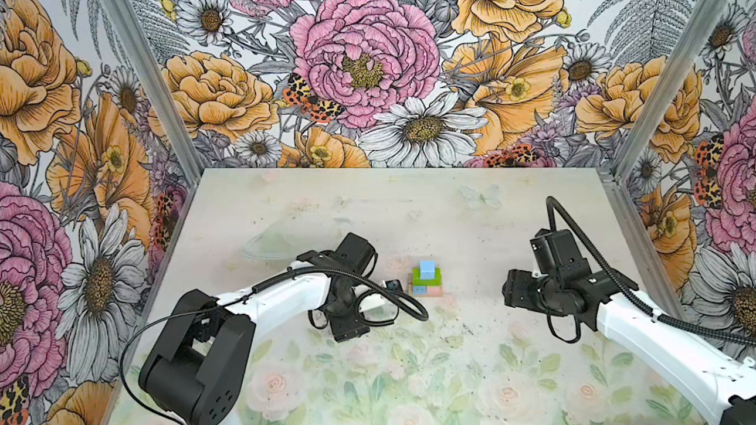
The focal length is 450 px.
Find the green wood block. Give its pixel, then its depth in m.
(416, 279), 0.949 m
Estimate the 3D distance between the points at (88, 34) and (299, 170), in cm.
56.3
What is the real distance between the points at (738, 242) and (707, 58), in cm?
39.3
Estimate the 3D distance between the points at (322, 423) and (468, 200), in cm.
64.0
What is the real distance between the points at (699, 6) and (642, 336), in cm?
77.0
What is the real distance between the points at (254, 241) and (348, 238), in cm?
41.6
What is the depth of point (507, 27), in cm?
96.6
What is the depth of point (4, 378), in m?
0.646
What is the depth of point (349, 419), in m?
0.824
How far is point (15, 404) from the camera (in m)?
0.663
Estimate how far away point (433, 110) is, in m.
1.122
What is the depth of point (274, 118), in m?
1.128
